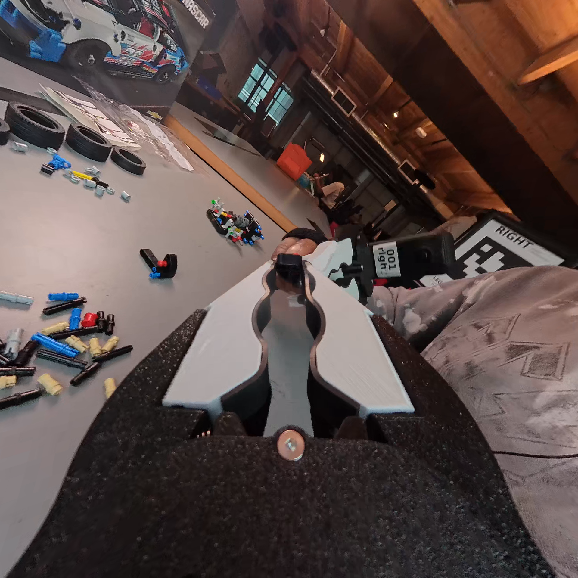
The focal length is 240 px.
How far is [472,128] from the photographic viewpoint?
3.237 metres

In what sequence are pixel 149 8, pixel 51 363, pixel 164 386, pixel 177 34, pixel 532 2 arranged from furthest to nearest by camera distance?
1. pixel 532 2
2. pixel 177 34
3. pixel 149 8
4. pixel 51 363
5. pixel 164 386

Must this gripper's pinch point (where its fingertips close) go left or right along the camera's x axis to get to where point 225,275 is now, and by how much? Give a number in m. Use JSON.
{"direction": "left", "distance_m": 0.087}

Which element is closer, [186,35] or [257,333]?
[257,333]

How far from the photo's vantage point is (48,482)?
4.28 inches

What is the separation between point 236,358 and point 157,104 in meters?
0.709

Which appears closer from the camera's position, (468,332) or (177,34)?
(468,332)

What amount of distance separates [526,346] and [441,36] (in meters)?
4.371

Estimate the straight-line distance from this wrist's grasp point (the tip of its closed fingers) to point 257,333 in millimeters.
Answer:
74

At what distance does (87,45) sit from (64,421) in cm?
57.6

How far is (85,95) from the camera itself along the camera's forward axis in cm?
44.1

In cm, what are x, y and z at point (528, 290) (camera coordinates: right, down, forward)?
(29.6, 0.2, 30.0)

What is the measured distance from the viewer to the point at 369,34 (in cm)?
302.4

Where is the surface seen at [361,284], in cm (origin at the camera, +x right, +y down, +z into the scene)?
(7.6, -0.5, 25.7)

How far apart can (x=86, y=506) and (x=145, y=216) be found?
1.056ft

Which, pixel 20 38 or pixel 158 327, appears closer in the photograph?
pixel 158 327

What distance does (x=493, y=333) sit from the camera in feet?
0.905

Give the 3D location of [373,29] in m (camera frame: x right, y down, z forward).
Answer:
(1.048, -3.204, 2.999)

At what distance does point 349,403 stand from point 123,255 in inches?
9.91

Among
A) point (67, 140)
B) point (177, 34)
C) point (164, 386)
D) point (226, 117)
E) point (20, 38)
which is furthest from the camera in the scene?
point (226, 117)

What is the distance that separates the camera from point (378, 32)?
300.0cm

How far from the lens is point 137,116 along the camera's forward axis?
48.7 centimetres

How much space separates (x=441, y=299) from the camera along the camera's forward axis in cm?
38.9

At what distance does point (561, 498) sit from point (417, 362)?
0.196 m

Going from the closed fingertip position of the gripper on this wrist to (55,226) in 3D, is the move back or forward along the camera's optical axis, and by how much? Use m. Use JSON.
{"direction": "forward", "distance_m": 0.053}

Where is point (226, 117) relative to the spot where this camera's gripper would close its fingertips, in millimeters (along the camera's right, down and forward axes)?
(-964, -2639, 3607)

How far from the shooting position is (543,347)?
9.01 inches
